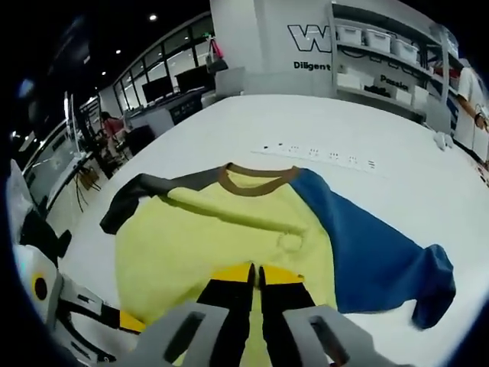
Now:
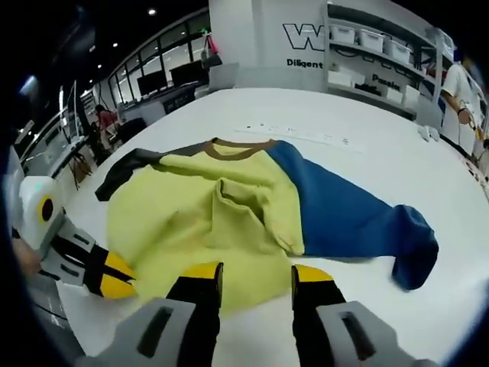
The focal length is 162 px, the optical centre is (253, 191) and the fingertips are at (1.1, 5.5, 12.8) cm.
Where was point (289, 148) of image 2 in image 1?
[315, 178]
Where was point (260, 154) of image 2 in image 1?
[284, 188]
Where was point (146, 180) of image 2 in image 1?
[154, 216]
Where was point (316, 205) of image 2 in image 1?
[348, 251]
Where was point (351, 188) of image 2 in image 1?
[382, 227]
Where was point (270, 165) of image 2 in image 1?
[296, 202]
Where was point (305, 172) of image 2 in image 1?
[334, 209]
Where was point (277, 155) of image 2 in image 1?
[303, 189]
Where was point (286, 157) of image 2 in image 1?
[312, 190]
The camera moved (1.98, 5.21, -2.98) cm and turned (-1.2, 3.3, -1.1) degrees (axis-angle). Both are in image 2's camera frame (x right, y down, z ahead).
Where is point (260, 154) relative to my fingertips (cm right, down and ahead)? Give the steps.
In image 1: (284, 188)
Lens distortion: small
With the camera's turn undone = (284, 188) rotated by (1.2, -3.3, 1.1) degrees = (275, 185)
Parallax in y = 185 - 154 = 31 px
Pixels from centre = 185 - 191 = -6 px
Depth = (focal length * move down - pixels from centre * move ahead) / parallax = (162 * 5.21 - (-6) * (-2.98)) / 31 = (844.02 - 17.88) / 31 = 826.14 / 31 = 26.6 cm
Right of the camera ~ 1.0 cm
Down from the camera ~ -6.2 cm
From the fingertips = (right, down, depth) - fingertips = (1.0, -6.2, 26.6) - (1.1, 5.5, 12.8) = (-0.1, -11.7, 13.8) cm
If I closed now, would that point be between the fingertips? no
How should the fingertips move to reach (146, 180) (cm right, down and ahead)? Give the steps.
In image 1: (154, 216)
Lens distortion: too large to triangulate
Depth ~ 24.5 cm
Right of the camera ~ -19.5 cm
Down from the camera ~ -2.0 cm
From the fingertips = (right, down, depth) - fingertips = (-19.5, -2.0, 24.5) - (1.1, 5.5, 12.8) = (-20.6, -7.5, 11.7) cm
If I closed now, would that point be between the fingertips? no
